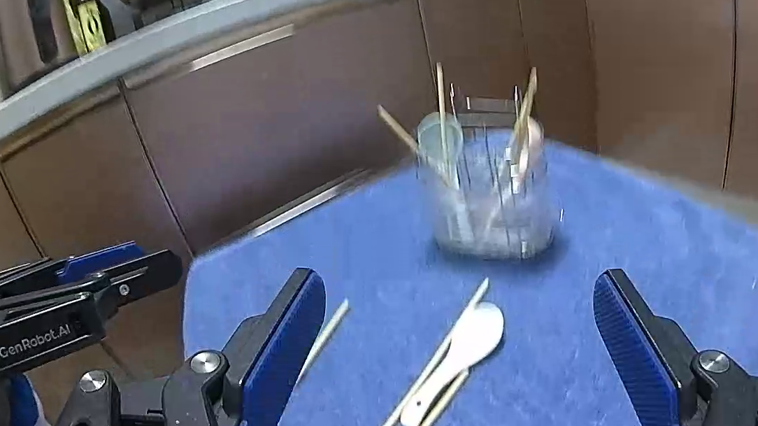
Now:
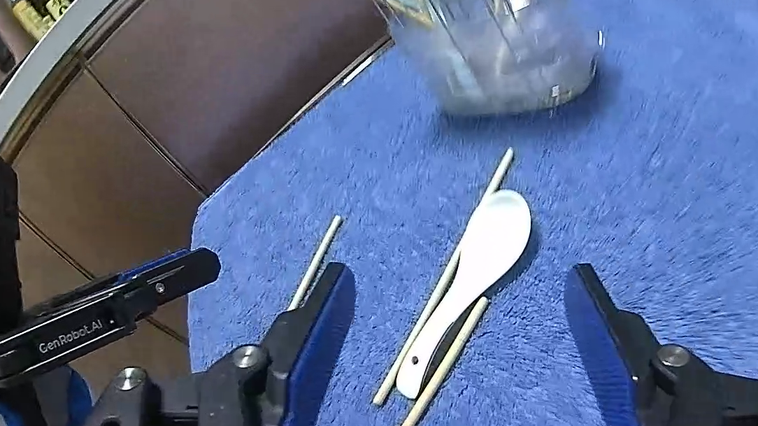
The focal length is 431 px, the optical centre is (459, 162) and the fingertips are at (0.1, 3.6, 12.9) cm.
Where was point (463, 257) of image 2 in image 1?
[453, 343]
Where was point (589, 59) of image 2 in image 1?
[550, 228]
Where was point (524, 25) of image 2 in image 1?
[517, 200]
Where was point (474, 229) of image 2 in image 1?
[461, 325]
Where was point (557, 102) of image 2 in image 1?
[523, 255]
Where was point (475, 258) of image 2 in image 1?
[462, 344]
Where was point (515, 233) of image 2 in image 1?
[492, 330]
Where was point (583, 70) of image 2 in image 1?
[544, 235]
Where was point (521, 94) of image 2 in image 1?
[500, 244]
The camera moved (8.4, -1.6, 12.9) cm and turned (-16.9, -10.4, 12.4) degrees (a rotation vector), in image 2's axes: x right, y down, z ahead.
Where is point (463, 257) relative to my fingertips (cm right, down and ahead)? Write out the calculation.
Same point in image 1: (453, 343)
Lens distortion: small
Corrected for the turn = (453, 343) rotated by (16.9, 10.4, -12.4) degrees = (553, 198)
Shift in x = 553 - 463 = 90 px
Pixels from centre = 553 - 459 = 94 px
Depth = (focal length * move right - pixels from centre * move ahead) / shift = (431 * 8.4 - 94 * 12.9) / 90 = (3620.4 - 1212.6) / 90 = 2407.8 / 90 = 26.8 cm
Right of the camera = (x - centre x) * depth / focal length = (463 - 459) * 26.8 / 431 = 0.2 cm
Down from the camera = (y - centre y) * depth / focal length = (257 - 162) * 26.8 / 431 = 5.9 cm
From the fingertips = (right, down, depth) - fingertips = (0.2, 5.9, 26.8) - (0.1, 3.6, 12.9) = (0.1, 2.3, 13.9) cm
If I closed now, would that point be between the fingertips? no
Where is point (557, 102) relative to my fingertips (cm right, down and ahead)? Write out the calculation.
Same point in image 1: (523, 255)
Lens distortion: small
Corrected for the turn = (523, 255) rotated by (16.9, 10.4, -12.4) degrees = (610, 103)
Shift in x = 610 - 557 = 53 px
Pixels from centre = 610 - 459 = 151 px
Depth = (focal length * move right - pixels from centre * move ahead) / shift = (431 * 8.4 - 151 * 12.9) / 53 = (3620.4 - 1947.9) / 53 = 1672.5 / 53 = 31.6 cm
Right of the camera ≈ 7.3 cm
Down from the camera ≈ -4.5 cm
From the fingertips = (right, down, depth) - fingertips = (7.3, -4.5, 31.6) - (0.1, 3.6, 12.9) = (7.2, -8.1, 18.7) cm
If I closed now, would that point be between the fingertips? no
